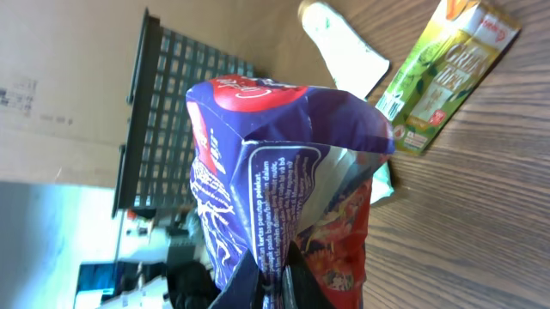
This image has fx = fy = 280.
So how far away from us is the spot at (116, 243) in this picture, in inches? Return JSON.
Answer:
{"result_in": 129.4}
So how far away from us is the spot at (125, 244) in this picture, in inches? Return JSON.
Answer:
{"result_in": 123.1}
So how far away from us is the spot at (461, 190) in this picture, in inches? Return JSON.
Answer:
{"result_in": 9.6}
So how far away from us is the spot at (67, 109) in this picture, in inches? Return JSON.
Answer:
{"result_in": 32.0}
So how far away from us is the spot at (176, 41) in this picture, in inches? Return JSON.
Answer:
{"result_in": 20.6}
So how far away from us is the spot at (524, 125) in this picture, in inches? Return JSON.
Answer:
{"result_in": 8.3}
